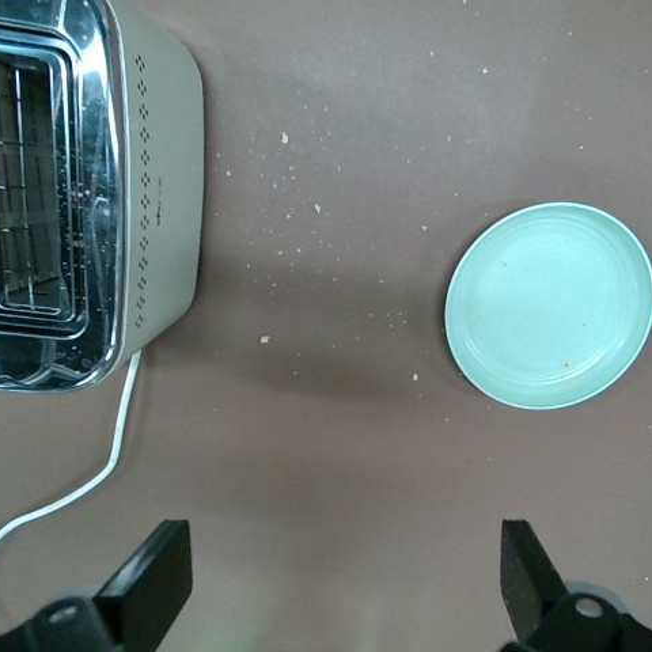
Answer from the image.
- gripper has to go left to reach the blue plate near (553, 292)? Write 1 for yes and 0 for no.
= 0
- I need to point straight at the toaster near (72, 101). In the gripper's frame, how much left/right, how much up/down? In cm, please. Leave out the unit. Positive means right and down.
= -15.2, -17.3
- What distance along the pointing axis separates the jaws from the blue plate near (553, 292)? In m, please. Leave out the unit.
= 0.345
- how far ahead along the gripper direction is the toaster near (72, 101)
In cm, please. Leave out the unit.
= 12.5
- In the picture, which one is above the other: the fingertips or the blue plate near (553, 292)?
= the blue plate near (553, 292)
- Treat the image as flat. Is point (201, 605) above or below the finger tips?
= below
